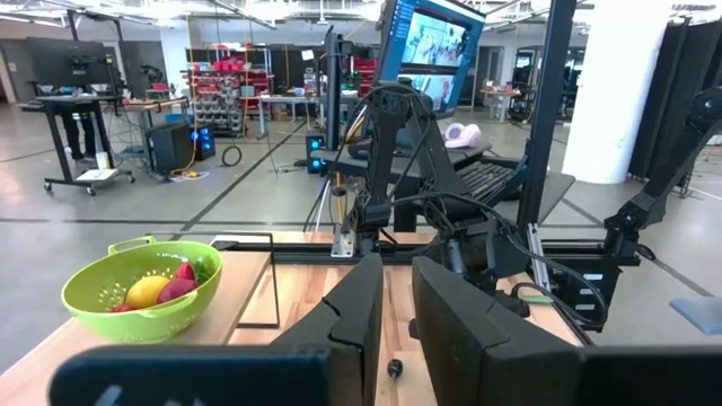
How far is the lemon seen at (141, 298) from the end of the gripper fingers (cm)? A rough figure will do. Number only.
38
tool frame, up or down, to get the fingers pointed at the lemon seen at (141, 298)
down
